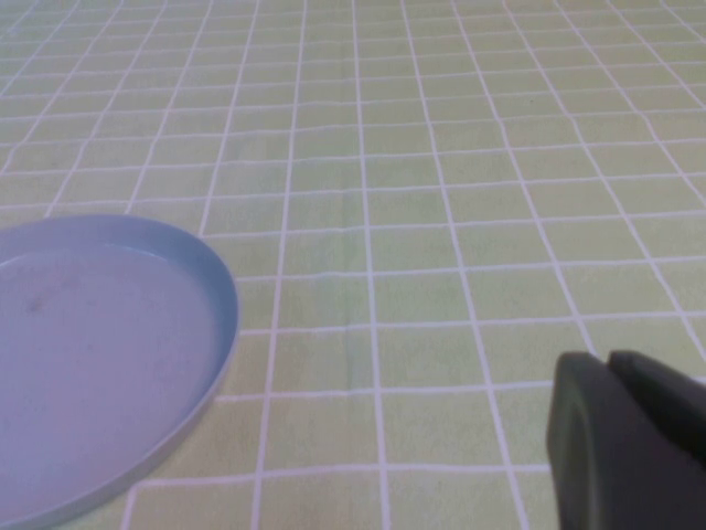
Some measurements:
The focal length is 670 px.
Report the depth value at the spot at (380,200). About 15.6 inches
Relative to the camera, is the grey-blue plate at (216,292) farther off than the green checked tablecloth at (441,167)? (yes/no) No
Now determine: the spot at (512,416) or the spot at (602,415), which is farther from the camera? The spot at (512,416)
Tell me the distance between the camera and the spot at (473,372). About 11.6 inches
I'd like the distance from the camera to the spot at (147,435). About 10.7 inches
Depth of the spot at (74,33) from the viewer? About 23.4 inches
Please tell me the depth of the spot at (619,273) as seen from the camera. About 13.5 inches
